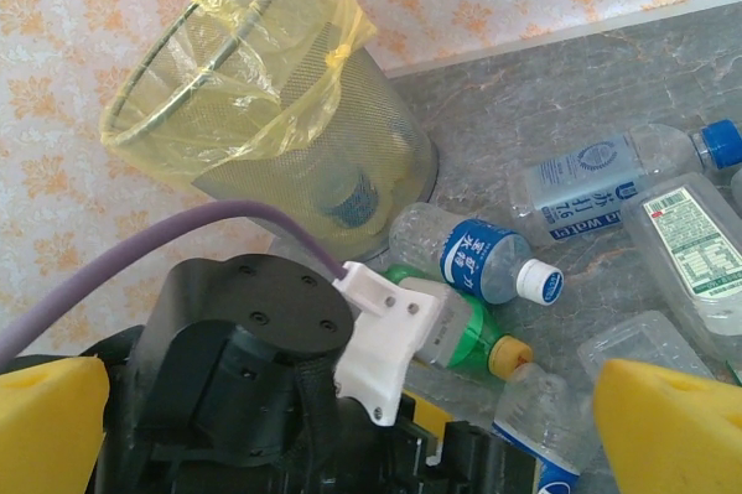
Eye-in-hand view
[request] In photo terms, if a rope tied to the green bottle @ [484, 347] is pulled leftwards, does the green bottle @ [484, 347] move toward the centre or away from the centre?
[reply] toward the centre
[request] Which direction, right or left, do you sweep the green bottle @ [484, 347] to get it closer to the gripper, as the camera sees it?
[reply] left
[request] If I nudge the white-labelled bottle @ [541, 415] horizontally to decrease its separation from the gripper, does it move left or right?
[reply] left
